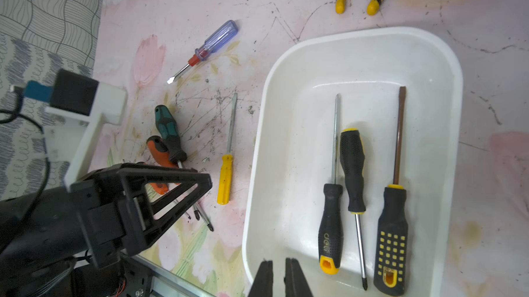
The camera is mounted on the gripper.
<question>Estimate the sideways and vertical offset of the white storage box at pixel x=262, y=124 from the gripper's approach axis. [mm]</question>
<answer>left: 16 mm / up: 25 mm</answer>
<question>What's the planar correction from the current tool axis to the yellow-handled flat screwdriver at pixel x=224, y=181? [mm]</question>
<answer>left: 78 mm / down: 69 mm</answer>
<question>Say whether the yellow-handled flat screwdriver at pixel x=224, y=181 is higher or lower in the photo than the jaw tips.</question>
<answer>higher</answer>
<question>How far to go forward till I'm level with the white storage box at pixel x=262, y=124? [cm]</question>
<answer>14.0 cm</answer>
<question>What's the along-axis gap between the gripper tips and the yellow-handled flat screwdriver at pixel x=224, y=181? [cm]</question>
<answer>18.0 cm</answer>
